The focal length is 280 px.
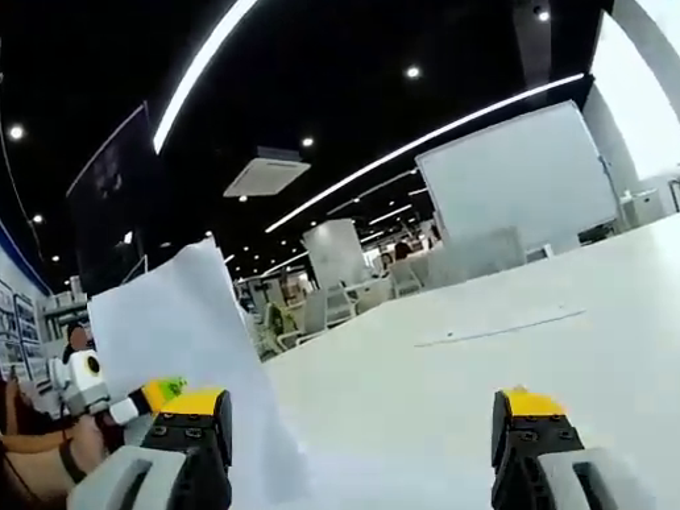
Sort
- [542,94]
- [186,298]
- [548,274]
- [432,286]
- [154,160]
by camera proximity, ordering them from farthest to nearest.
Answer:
1. [542,94]
2. [432,286]
3. [154,160]
4. [548,274]
5. [186,298]

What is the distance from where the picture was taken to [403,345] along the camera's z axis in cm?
48.8

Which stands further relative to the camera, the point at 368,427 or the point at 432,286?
the point at 432,286

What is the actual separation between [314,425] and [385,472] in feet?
0.458

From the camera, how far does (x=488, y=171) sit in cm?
111.1

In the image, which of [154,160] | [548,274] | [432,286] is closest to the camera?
[548,274]

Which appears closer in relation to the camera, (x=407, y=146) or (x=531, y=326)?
(x=531, y=326)

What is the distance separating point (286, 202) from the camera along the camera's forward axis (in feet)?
16.273

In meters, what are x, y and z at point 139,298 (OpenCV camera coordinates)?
(-0.261, 0.051, 0.287)

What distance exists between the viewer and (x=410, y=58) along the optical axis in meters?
2.367

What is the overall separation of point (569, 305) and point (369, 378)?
34.1 cm

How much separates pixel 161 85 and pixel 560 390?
283.1 centimetres

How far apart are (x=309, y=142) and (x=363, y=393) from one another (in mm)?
3664

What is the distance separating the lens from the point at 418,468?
15.4 cm

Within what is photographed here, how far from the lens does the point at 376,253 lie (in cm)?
506.7

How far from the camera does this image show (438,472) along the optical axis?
141 millimetres

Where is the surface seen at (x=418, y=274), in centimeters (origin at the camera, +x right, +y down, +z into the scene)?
(68.9, 17.2, 237.6)

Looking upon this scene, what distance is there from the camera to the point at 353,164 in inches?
173.70

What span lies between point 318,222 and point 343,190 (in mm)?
781

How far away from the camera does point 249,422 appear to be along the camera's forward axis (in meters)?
0.219

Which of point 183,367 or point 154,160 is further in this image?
point 154,160

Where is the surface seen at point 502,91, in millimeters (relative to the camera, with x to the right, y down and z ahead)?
(2289, -2437, 3012)

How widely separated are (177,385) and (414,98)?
3756mm
